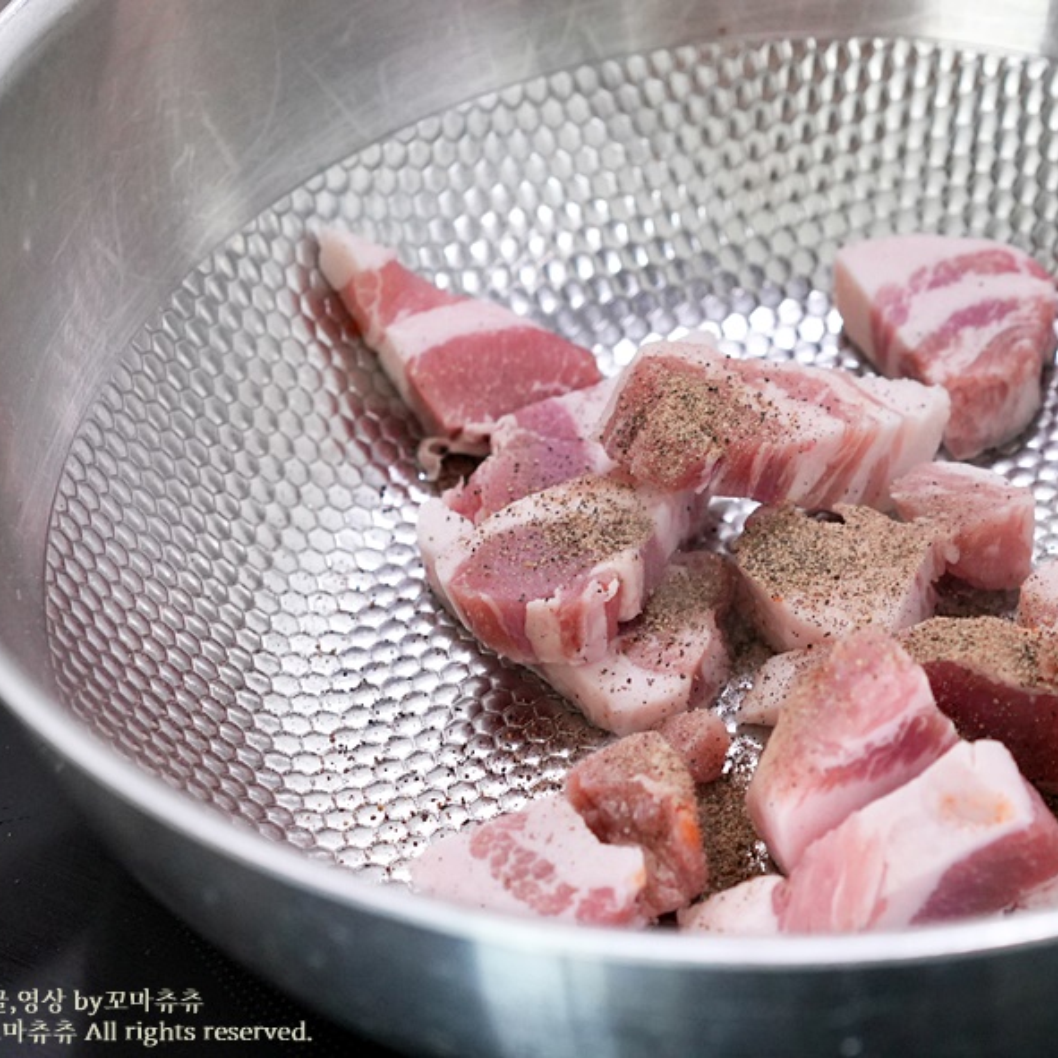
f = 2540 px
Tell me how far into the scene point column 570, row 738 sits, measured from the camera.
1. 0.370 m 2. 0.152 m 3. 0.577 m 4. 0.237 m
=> 1
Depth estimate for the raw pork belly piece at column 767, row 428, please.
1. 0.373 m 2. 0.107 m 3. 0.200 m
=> 1
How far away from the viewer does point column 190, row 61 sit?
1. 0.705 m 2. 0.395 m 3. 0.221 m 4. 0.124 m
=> 2
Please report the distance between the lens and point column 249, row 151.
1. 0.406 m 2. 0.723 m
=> 1
